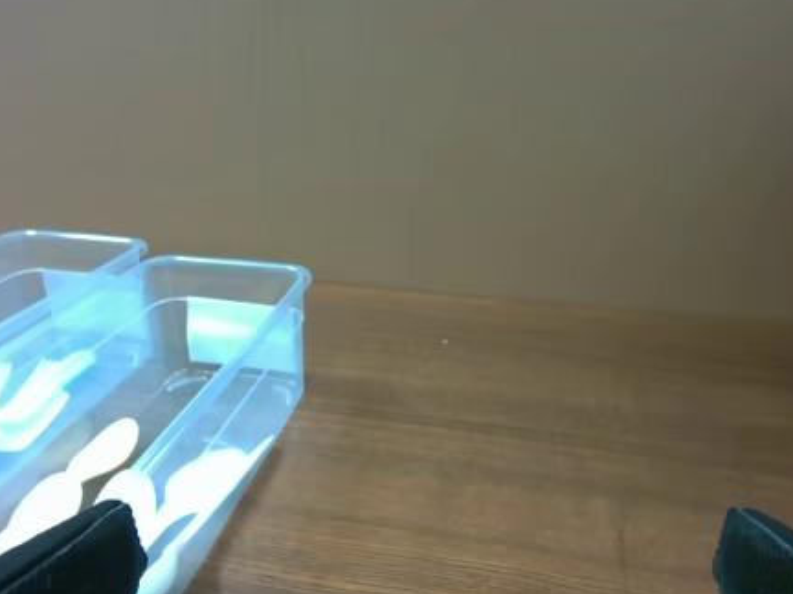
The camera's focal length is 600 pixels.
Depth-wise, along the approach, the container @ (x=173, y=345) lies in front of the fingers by 35.1 centimeters.
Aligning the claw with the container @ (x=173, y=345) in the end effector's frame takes 20.6 centimeters left and 14.9 centimeters down.
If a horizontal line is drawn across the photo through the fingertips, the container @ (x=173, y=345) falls above it.
